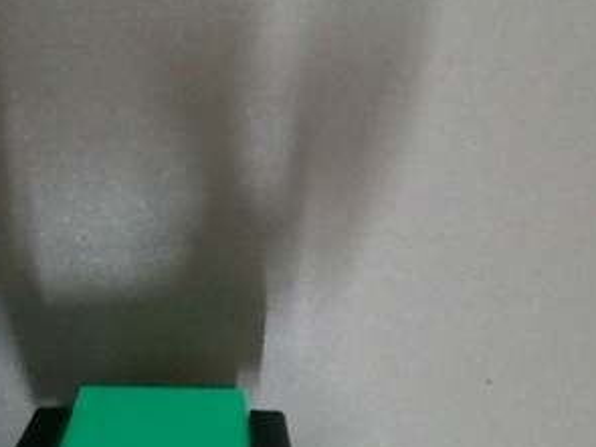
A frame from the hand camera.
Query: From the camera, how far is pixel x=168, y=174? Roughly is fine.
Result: 15 cm
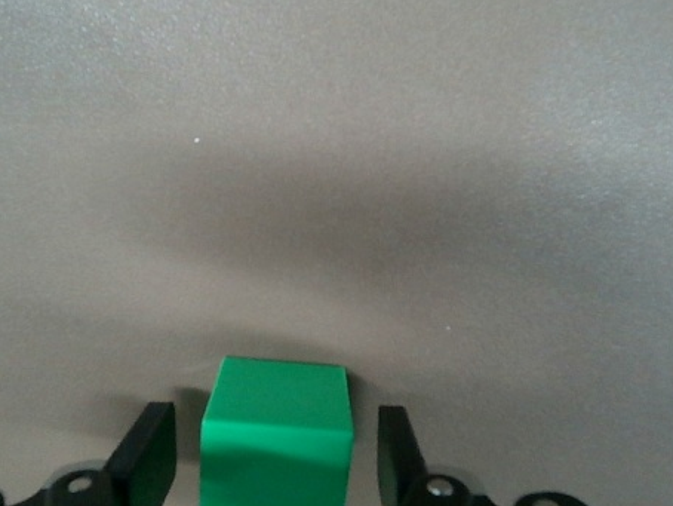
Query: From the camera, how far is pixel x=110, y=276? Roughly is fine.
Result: 15 cm
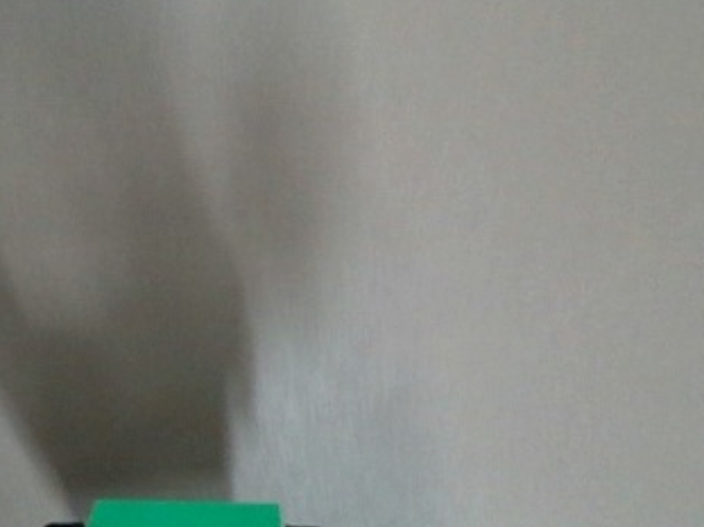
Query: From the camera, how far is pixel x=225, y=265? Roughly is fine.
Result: 18 cm
